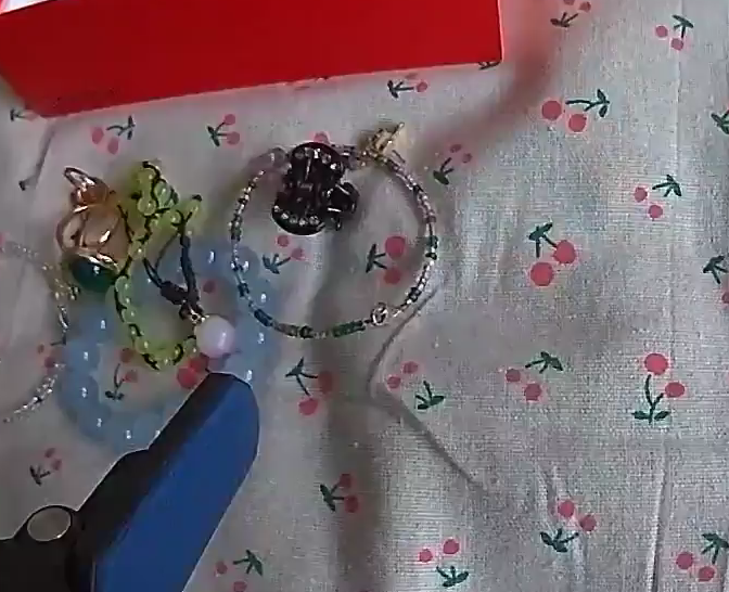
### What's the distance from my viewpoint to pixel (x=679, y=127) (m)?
around 0.169 m

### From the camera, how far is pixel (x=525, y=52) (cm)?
around 18.9 cm

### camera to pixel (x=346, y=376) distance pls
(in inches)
around 7.0 in

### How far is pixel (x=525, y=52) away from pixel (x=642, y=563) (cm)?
around 14.9 cm

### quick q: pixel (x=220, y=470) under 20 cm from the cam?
yes

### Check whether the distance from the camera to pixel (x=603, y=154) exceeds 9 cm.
yes

